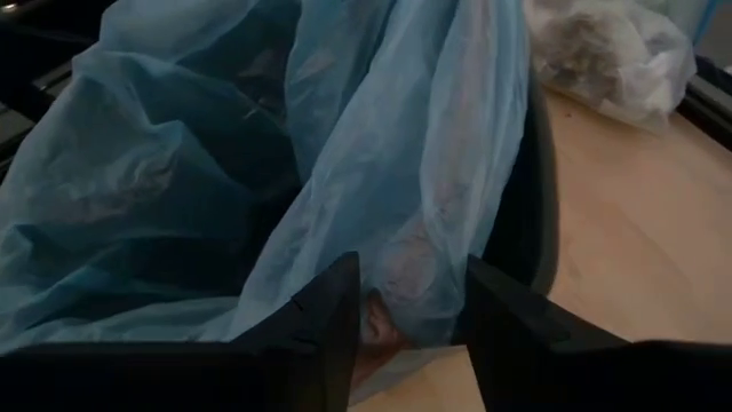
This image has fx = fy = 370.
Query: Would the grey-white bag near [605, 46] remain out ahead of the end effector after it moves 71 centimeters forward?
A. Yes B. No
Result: B
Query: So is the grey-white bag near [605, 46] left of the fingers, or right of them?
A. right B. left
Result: A
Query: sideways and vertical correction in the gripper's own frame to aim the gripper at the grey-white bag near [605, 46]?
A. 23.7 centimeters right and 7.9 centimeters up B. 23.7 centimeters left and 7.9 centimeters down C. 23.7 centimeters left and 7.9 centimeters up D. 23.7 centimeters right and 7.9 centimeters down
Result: A
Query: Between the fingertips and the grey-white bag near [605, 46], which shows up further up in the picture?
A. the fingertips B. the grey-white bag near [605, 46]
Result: B
